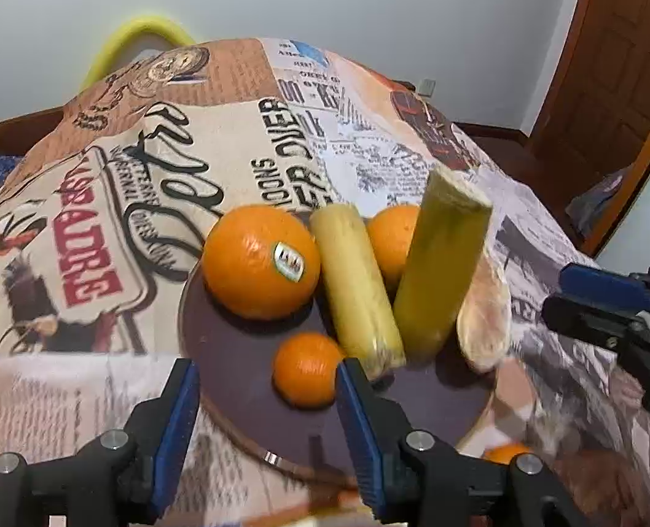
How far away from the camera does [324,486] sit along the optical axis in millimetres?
161

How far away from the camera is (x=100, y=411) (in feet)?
0.510

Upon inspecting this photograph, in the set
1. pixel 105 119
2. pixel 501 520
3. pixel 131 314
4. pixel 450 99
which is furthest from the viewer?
pixel 450 99

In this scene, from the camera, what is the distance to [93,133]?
40.9 cm

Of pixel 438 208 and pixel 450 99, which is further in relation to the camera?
pixel 450 99

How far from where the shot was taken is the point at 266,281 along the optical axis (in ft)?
0.616

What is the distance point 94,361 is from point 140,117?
1.114 ft

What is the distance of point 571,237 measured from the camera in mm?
1508

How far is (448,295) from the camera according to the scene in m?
0.186

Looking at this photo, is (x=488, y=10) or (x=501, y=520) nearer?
(x=501, y=520)

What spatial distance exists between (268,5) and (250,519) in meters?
1.476

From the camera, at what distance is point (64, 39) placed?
0.907 meters

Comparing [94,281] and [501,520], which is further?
[94,281]

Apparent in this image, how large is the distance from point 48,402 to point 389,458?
0.174m

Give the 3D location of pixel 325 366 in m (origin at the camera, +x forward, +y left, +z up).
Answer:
(0.177, -0.001, -0.049)

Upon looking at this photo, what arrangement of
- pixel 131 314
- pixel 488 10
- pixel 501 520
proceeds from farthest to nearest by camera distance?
pixel 488 10 > pixel 131 314 > pixel 501 520

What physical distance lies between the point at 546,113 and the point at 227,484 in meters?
2.434

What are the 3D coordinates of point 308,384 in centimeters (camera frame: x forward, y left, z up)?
(17.2, 0.7, -5.7)

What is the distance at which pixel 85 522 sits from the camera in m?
0.045

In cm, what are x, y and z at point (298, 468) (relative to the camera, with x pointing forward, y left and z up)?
(14.9, 0.9, -9.0)

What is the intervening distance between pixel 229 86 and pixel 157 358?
388mm

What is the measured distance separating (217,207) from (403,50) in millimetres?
1557

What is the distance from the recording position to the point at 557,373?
9.01 inches
